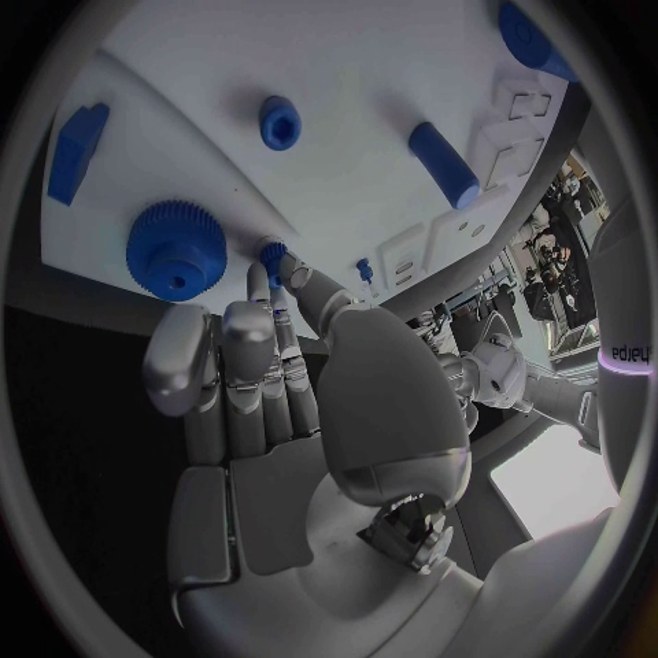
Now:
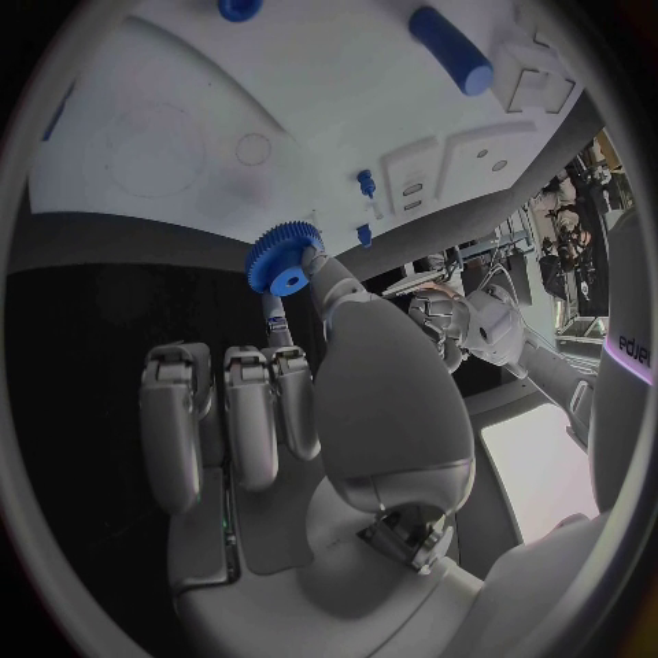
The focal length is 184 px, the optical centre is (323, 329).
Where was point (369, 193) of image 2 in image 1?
[367, 279]
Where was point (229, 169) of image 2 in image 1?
[246, 264]
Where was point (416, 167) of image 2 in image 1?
[407, 250]
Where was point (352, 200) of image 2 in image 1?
[351, 283]
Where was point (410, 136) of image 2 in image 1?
[402, 226]
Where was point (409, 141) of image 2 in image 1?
[401, 230]
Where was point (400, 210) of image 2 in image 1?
[393, 286]
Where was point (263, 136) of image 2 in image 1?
[279, 237]
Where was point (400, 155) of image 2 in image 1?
[394, 243]
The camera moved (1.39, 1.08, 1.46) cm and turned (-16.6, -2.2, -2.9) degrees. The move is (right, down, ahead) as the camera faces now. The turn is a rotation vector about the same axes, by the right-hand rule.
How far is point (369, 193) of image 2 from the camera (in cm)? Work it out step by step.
Same point in image 1: (367, 279)
Lens distortion: too large to triangulate
Depth by eye: about 15.0 cm
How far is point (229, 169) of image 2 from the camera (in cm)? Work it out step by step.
Same point in image 1: (246, 264)
Lens distortion: too large to triangulate
Depth by eye: about 9.9 cm
